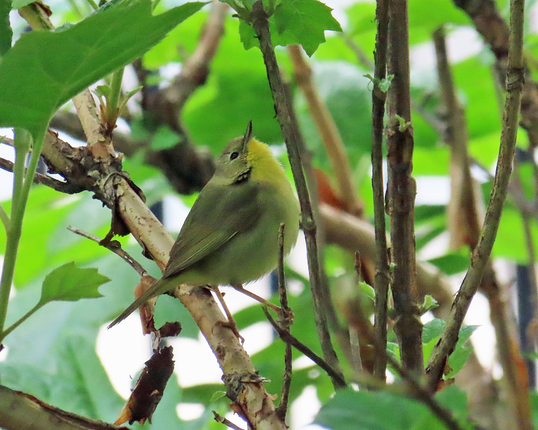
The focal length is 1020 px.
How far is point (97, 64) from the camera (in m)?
0.253
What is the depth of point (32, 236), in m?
0.471
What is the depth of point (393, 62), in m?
0.257
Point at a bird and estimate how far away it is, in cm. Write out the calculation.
Pixel: (232, 225)
Edges: (110, 327), (276, 159)
Size in pixels = sqrt((276 - 110)^2 + (327 - 159)^2) = 236 px
Real size ≈ 9.7 cm
Distance from the camera = focal length * real size / size in pixels = 1020 * 9.7 / 236 = 41.9 cm
